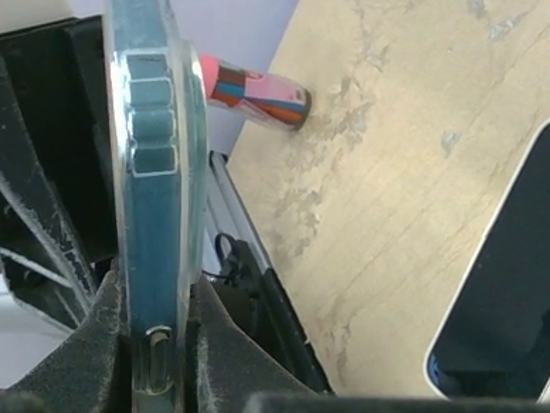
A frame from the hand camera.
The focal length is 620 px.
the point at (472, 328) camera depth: 0.327 m
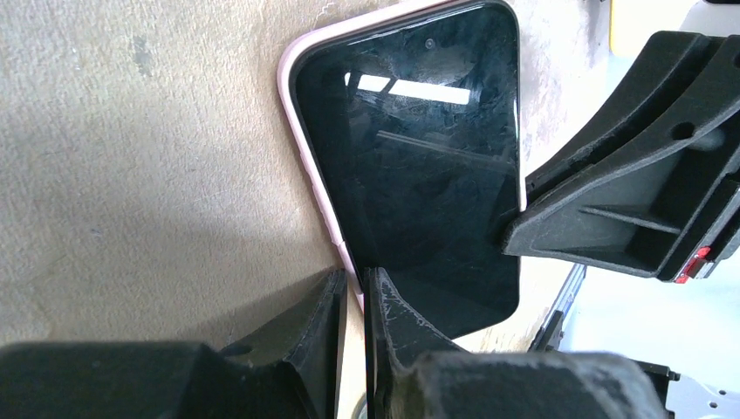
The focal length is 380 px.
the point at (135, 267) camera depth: 0.093 m
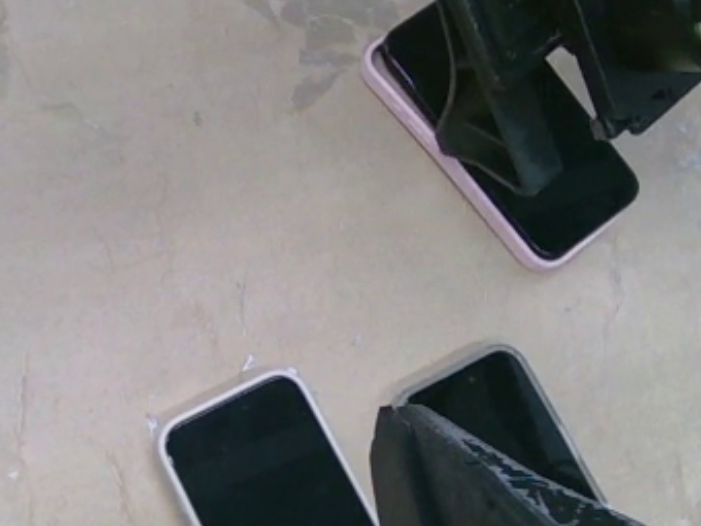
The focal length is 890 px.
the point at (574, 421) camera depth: 0.463 m
